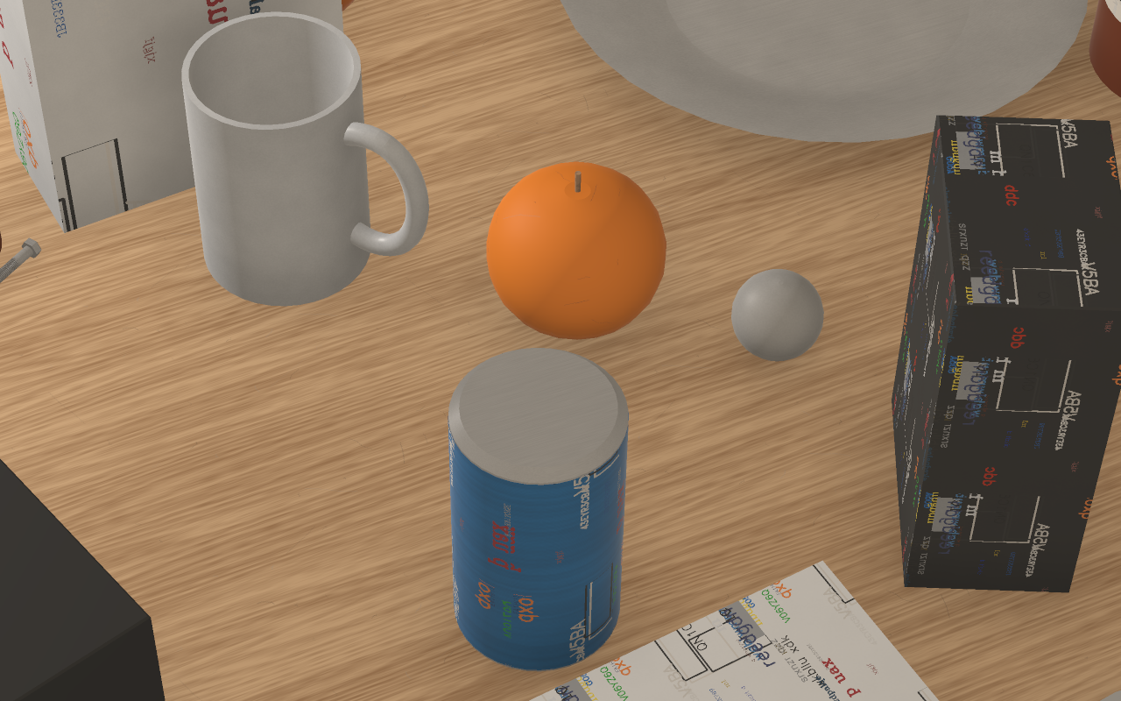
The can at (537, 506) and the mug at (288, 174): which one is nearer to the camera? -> can
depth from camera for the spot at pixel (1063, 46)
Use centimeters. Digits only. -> 124
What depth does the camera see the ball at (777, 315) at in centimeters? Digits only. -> 110
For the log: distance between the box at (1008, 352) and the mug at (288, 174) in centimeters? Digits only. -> 32
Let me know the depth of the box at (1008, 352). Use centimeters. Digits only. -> 94
